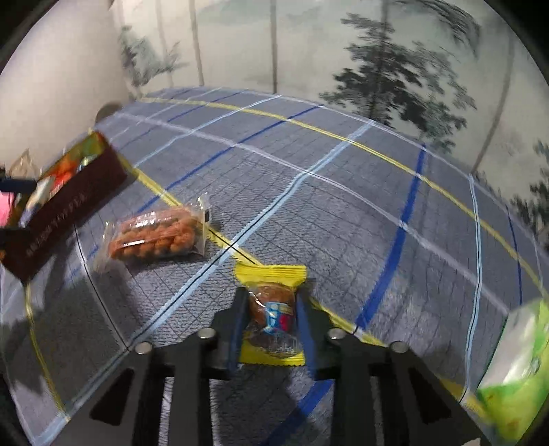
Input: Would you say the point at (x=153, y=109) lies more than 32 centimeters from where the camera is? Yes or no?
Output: Yes
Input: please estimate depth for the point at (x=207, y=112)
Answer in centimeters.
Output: 33.9 centimeters
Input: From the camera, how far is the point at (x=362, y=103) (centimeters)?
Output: 64.0 centimeters
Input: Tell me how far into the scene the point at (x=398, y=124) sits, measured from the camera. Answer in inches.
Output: 24.0 inches
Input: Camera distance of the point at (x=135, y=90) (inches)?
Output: 55.2 inches
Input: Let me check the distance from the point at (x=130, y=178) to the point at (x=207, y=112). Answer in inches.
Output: 8.4 inches
